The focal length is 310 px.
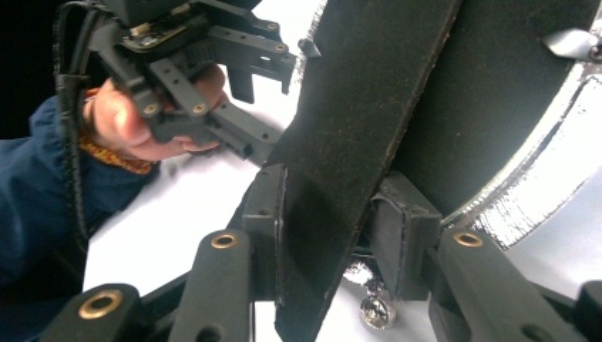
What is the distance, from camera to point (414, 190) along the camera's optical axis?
0.254 feet

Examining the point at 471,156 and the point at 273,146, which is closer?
the point at 471,156

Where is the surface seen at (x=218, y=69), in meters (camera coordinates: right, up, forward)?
(-0.057, 0.070, 0.213)

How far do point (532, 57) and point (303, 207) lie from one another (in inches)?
3.28

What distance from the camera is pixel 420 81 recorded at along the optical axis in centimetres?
8.1

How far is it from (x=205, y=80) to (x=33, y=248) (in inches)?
9.73

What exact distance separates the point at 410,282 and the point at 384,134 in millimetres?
37

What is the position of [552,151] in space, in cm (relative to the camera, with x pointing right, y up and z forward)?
(7.0, 0.5, 8.6)

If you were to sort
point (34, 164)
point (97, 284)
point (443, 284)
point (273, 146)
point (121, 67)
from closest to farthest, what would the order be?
point (443, 284), point (273, 146), point (121, 67), point (97, 284), point (34, 164)

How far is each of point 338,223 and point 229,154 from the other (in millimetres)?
179

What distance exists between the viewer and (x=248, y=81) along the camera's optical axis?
0.702 ft

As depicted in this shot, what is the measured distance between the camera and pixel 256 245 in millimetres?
71

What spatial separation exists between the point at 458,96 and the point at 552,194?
38mm

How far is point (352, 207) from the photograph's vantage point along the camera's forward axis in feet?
0.268

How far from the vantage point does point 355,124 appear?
0.295 feet

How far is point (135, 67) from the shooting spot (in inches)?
6.65

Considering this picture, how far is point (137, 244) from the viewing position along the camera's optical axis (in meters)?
0.238

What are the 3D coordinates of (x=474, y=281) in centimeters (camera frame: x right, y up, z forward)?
(3.0, -1.9, 5.4)

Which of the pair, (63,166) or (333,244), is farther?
(63,166)

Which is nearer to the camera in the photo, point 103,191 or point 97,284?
point 97,284

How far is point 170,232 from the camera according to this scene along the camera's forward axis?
0.738ft

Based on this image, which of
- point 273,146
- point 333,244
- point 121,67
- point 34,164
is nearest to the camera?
point 333,244

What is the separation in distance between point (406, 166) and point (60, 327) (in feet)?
0.302
